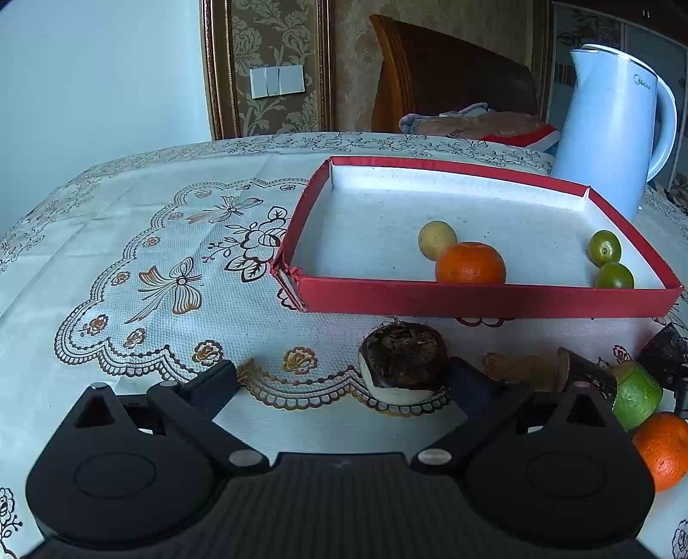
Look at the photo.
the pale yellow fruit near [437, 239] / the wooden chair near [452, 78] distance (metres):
1.373
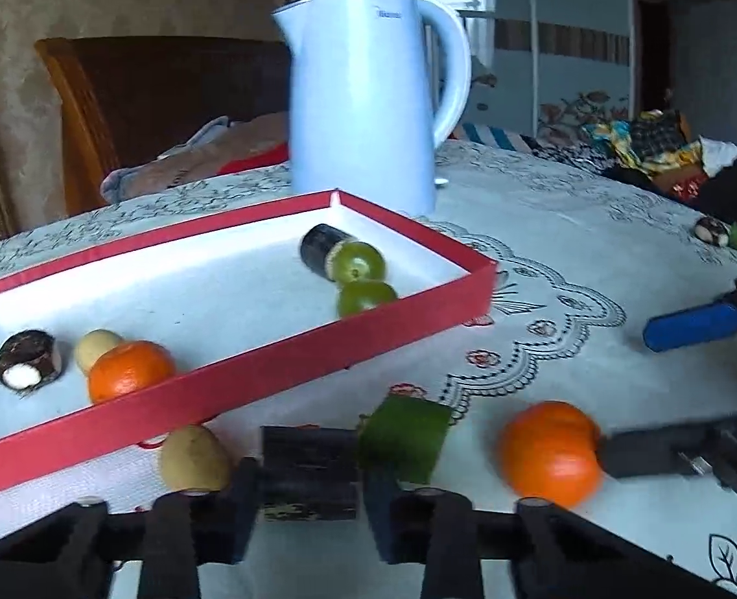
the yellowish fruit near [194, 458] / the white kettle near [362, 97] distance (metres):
0.360
